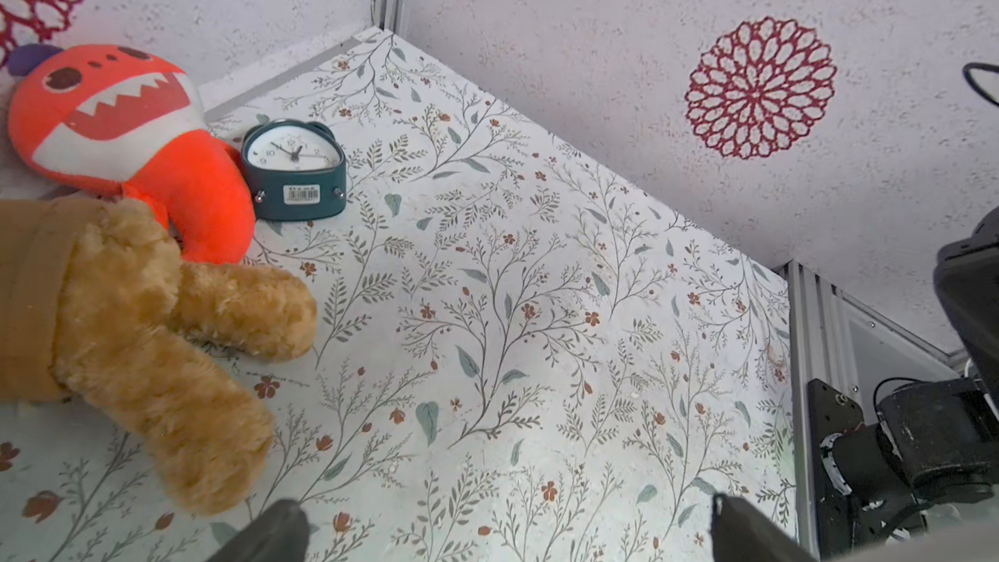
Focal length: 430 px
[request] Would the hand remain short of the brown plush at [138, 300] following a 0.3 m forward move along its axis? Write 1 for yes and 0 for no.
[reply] 0
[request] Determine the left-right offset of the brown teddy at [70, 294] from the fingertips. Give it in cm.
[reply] Seen from the wrist camera, the brown teddy at [70, 294] is offset from the fingertips by 22.8 cm to the left.
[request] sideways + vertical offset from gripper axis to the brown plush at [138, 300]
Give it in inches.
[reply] The in-plane displacement from the gripper axis to the brown plush at [138, 300] amounts to 8.3 in to the left and 1.2 in down.
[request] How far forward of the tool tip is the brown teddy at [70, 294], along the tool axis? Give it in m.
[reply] Counting only the direction the gripper points, the brown teddy at [70, 294] is ahead of the jaw tips by 0.129 m.
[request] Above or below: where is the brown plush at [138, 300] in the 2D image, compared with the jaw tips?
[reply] In the 2D image, the brown plush at [138, 300] is above the jaw tips.
